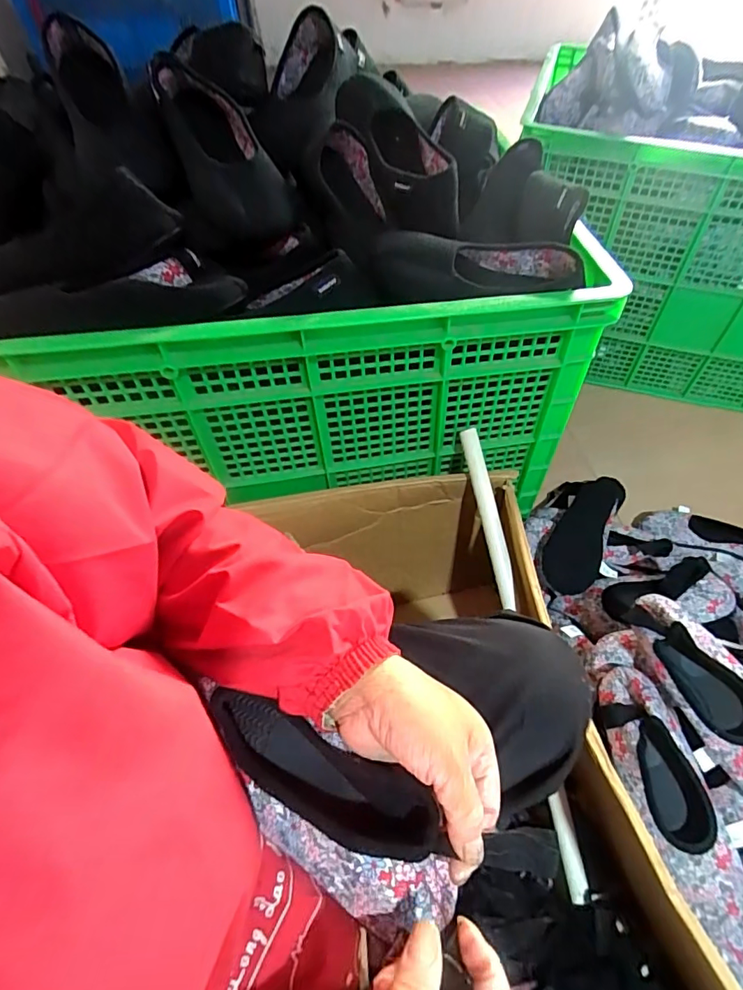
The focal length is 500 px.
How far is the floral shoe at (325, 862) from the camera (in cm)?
32.0
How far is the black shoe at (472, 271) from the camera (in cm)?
56.8
